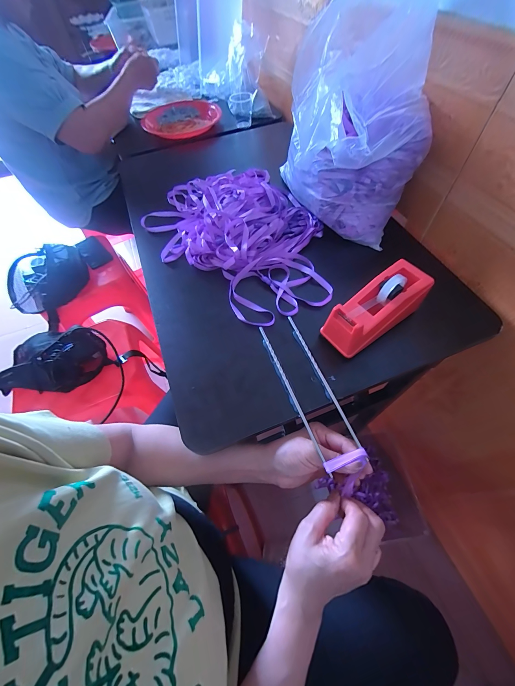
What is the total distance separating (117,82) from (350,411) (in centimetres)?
123.6

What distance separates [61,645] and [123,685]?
2.11 inches

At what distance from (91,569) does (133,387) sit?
1.867 ft

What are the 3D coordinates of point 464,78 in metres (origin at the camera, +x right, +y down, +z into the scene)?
(0.290, -0.372, 0.386)

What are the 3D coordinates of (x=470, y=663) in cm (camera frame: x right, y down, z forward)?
(64.5, 96.9, 83.1)

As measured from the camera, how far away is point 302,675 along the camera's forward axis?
25.9 centimetres

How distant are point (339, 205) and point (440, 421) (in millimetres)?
567

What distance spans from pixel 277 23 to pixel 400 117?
744 millimetres

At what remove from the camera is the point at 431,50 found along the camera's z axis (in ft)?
1.316

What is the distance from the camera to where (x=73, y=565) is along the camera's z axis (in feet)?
0.612

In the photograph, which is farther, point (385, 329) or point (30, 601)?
point (385, 329)

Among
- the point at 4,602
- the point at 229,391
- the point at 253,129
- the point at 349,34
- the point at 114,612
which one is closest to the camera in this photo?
the point at 4,602

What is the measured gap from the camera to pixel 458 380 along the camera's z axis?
0.570m

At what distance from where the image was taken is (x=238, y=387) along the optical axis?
1.242ft

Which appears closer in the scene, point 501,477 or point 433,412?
point 501,477

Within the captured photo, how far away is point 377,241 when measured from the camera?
1.693ft

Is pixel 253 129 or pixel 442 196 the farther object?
pixel 253 129

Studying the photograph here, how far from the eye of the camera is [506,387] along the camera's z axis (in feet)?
1.596

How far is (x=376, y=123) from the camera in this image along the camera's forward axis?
1.310ft

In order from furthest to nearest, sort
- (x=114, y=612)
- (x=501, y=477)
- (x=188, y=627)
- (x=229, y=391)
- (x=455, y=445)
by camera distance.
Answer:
1. (x=455, y=445)
2. (x=501, y=477)
3. (x=229, y=391)
4. (x=188, y=627)
5. (x=114, y=612)

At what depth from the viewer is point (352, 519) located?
29.6 cm

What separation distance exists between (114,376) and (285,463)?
0.572 meters

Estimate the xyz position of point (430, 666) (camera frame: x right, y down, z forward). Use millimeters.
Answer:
(244, 457, 387)
